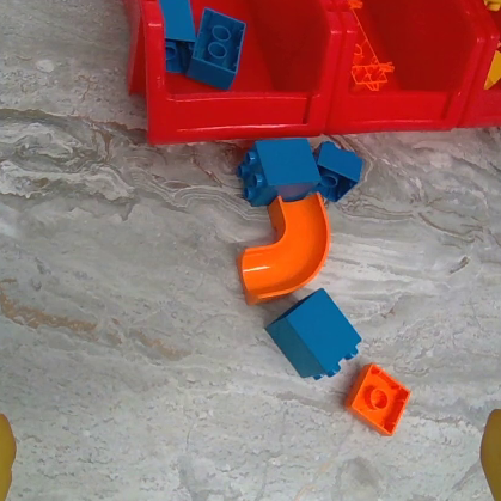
If the small orange square brick at pixel [378, 398] and the blue cube at pixel [279, 166] swapped places, which one would move rightward in the picture, the blue cube at pixel [279, 166] or the small orange square brick at pixel [378, 398]? the blue cube
Imagine a barrier running down the right edge of the frame. Which would be nearer to it sideways, the blue cube at pixel [279, 166] or the small orange square brick at pixel [378, 398]? the small orange square brick
